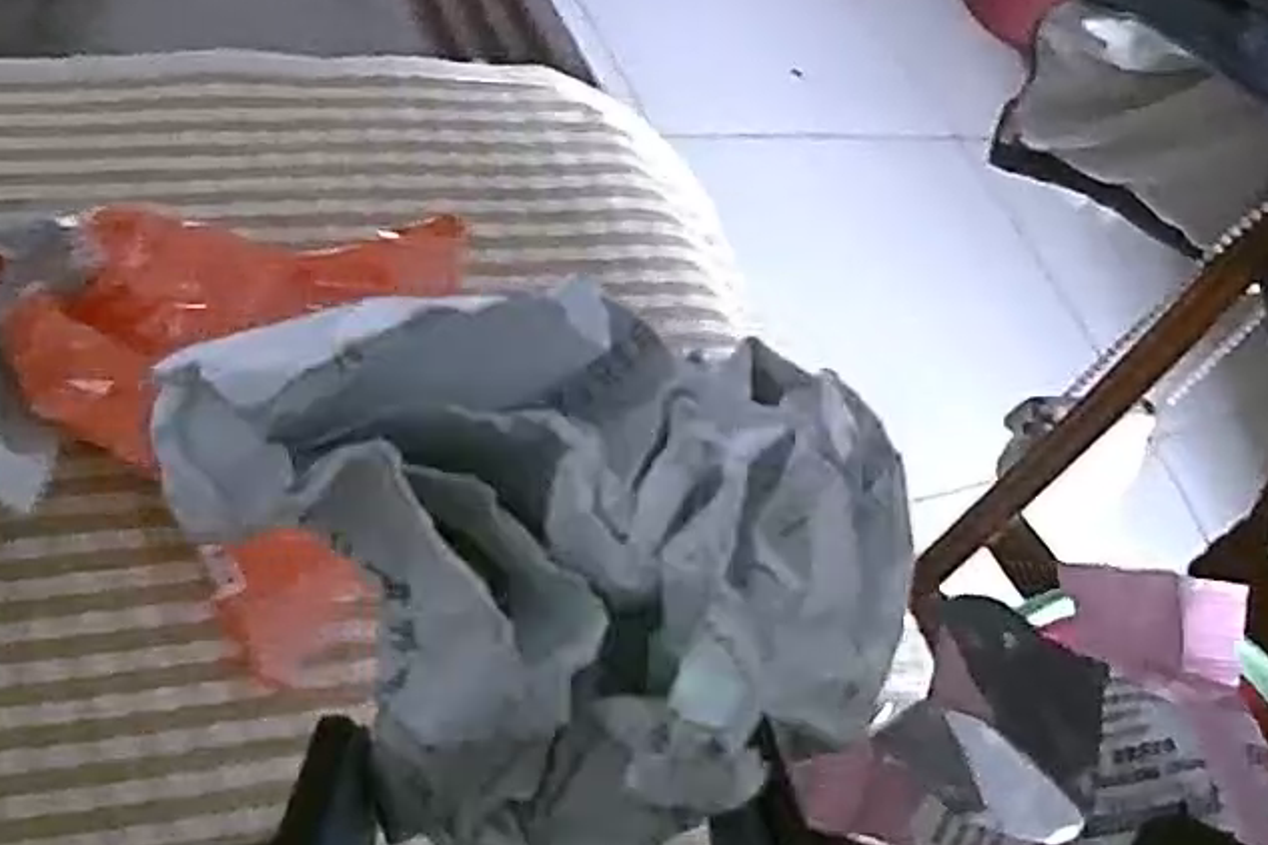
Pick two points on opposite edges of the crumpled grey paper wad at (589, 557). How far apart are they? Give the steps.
Actual span ≈ 4.9 cm
Edges: (416, 298), (751, 800)
Span in the image = sqrt((751 - 416)^2 + (800 - 298)^2) = 604 px
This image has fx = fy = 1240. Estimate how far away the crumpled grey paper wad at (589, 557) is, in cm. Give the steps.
Depth = focal length * actual span / span in the image = 1240 * 4.9 / 604 = 10.1 cm
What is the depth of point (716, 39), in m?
1.802
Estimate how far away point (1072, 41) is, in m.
0.649
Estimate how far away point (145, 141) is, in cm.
34.3
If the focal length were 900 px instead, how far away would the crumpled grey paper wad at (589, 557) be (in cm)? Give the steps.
Depth = focal length * actual span / span in the image = 900 * 4.9 / 604 = 7.3 cm
